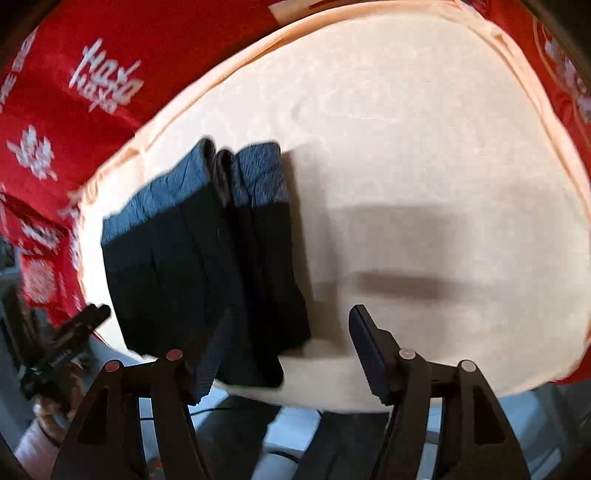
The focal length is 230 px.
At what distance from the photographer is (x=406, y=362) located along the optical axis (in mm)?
64

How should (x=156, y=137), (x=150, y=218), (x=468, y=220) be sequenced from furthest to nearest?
(x=156, y=137)
(x=150, y=218)
(x=468, y=220)

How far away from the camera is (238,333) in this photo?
15.0 centimetres

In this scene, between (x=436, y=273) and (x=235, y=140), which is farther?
(x=235, y=140)

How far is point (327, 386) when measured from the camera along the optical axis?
202 millimetres

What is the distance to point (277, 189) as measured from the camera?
0.178 metres

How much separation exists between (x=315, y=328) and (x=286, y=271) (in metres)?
0.070

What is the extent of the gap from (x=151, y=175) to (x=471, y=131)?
1.390 feet

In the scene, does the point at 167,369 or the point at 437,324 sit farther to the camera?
the point at 437,324

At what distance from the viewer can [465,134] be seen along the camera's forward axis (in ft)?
0.438

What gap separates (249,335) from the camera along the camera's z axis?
0.148 m

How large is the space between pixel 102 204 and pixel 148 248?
0.387m

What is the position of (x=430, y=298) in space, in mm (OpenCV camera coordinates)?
(114, 40, 160)

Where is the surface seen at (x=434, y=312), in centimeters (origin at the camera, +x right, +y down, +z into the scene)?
(11.9, 5.3, 15.9)

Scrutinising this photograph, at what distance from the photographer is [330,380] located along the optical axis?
0.659 feet

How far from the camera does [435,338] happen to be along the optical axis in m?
0.158

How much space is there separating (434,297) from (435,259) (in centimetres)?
3.2
